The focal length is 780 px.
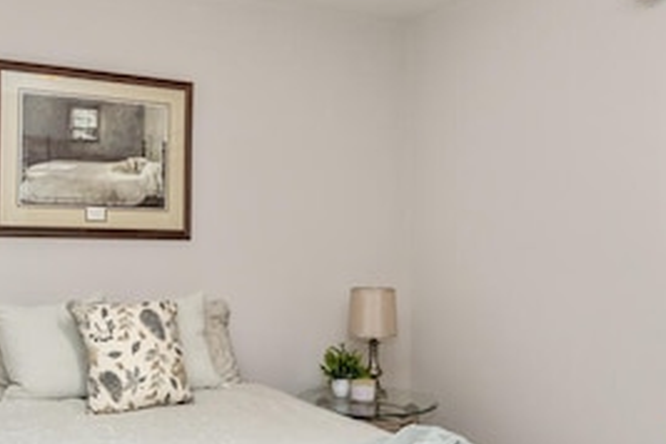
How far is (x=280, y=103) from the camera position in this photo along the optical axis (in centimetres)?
386

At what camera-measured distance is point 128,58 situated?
11.2 feet

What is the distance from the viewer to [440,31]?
4.10 metres

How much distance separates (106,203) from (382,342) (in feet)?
5.48

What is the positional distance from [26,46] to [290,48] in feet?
4.27

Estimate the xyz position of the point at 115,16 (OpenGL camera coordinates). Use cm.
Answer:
(-97, 91, -339)

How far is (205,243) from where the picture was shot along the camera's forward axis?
142 inches

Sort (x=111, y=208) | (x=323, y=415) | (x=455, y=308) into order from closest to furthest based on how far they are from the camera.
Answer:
1. (x=323, y=415)
2. (x=111, y=208)
3. (x=455, y=308)

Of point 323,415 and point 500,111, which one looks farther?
point 500,111

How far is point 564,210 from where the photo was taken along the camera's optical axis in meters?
3.42

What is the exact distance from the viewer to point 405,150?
14.0 ft

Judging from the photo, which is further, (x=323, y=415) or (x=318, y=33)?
(x=318, y=33)

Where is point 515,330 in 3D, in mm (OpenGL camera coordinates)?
(793, -494, -3630)

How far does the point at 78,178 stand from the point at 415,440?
1897mm

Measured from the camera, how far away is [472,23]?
3905 millimetres

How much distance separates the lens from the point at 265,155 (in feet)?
12.5

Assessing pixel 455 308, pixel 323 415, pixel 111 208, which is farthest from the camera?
pixel 455 308

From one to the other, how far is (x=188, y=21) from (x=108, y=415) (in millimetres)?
1883

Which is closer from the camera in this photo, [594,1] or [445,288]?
[594,1]

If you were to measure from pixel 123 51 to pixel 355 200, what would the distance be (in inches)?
55.1

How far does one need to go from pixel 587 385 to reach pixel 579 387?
1.4 inches

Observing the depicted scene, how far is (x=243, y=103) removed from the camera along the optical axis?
12.3 ft

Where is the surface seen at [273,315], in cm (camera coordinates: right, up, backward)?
(-31, -46, -378)
